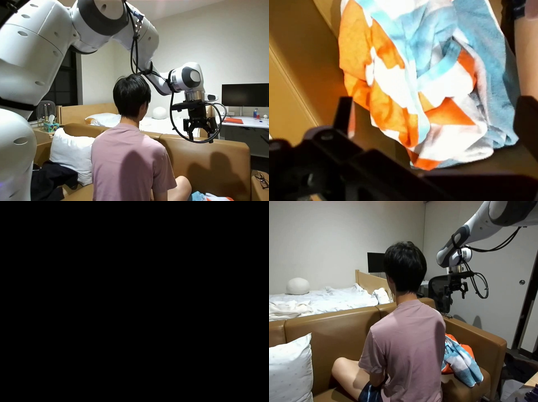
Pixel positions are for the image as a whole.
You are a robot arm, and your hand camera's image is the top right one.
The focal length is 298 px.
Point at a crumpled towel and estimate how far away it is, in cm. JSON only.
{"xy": [407, 34], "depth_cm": 55.4}
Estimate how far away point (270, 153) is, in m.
0.103
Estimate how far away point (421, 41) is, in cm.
55.8
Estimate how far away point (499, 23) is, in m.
0.613
